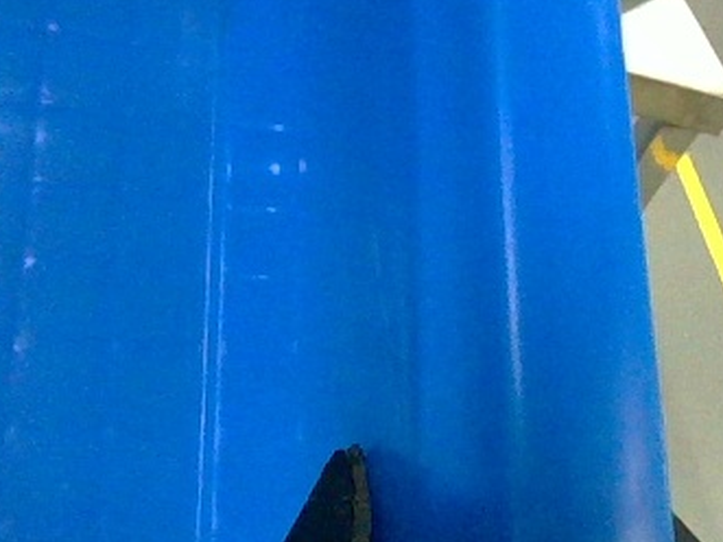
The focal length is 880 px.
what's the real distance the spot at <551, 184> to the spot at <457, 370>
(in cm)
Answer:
About 2 cm, straight-line.
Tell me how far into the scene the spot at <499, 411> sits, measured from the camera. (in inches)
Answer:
About 3 in.
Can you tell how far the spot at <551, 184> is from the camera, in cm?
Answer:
8 cm.
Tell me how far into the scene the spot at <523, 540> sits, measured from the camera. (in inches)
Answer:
The camera is 3 in from the spot at <523, 540>.
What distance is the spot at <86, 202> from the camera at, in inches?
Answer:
It's 9 in away.
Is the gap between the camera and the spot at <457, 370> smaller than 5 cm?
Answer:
Nope
